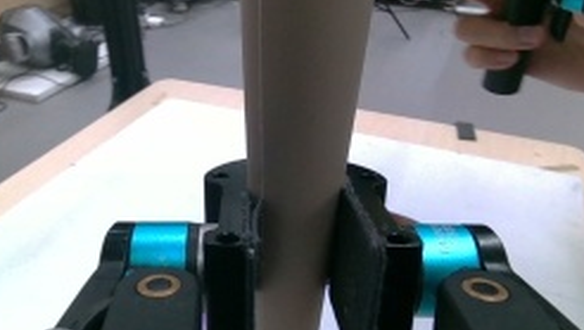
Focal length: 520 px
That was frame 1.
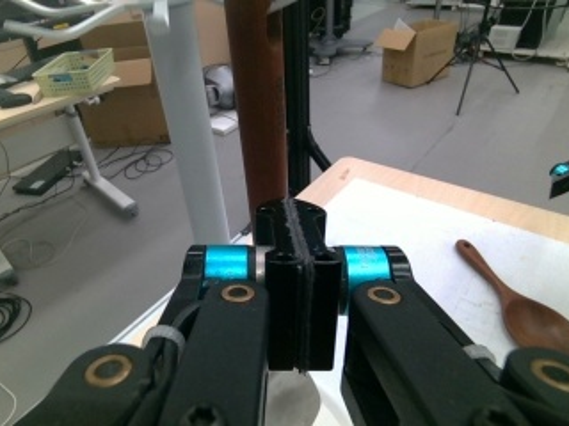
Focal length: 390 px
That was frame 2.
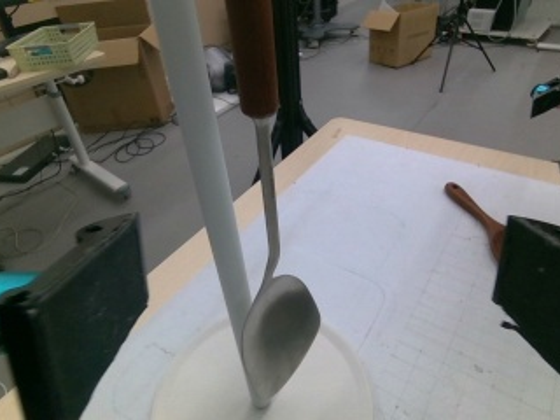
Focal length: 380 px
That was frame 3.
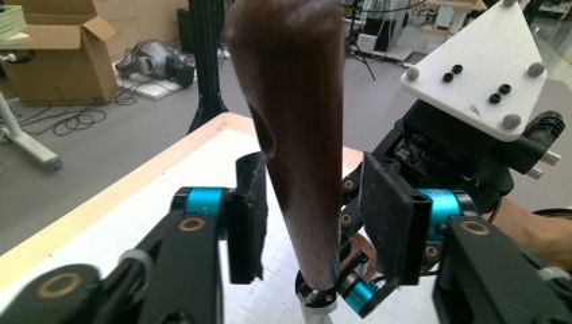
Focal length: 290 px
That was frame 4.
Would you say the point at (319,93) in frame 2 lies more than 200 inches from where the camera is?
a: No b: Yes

a

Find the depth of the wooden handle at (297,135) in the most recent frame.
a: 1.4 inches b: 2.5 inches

b

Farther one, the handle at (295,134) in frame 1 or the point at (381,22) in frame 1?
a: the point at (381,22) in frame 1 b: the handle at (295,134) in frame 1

a

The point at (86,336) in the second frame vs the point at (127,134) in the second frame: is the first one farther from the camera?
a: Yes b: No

b

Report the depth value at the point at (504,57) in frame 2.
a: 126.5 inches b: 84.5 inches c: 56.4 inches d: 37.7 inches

a

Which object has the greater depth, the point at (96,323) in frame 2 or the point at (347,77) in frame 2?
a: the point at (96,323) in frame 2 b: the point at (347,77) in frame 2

b

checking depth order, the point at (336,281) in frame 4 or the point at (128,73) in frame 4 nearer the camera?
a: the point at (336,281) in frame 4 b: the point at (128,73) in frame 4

a

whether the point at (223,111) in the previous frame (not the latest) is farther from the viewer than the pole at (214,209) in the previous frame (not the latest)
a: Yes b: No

a

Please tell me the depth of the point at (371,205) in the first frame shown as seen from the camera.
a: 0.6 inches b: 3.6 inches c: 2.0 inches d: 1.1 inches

b

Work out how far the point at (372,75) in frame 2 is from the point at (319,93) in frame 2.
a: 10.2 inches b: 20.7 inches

b

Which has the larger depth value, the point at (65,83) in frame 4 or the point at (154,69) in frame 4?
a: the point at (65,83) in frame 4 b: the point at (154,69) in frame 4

b

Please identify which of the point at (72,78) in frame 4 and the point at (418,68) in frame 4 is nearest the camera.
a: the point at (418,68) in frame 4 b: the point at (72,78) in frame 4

a

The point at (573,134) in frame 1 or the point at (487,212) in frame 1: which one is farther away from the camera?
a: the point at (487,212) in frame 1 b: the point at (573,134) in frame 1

b

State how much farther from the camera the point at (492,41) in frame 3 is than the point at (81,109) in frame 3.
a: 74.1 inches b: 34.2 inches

b

